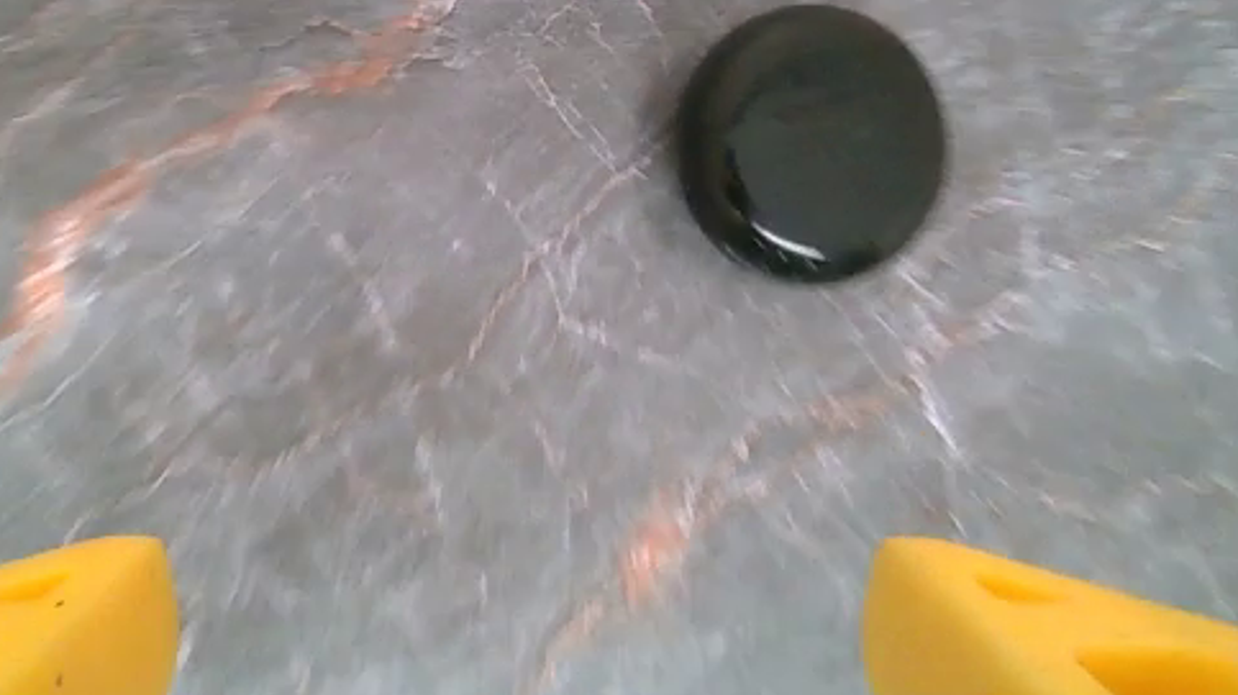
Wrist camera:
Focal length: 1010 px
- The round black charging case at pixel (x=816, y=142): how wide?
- Just about 1.9 in.
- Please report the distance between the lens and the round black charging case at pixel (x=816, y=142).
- I'd estimate 6.7 in.
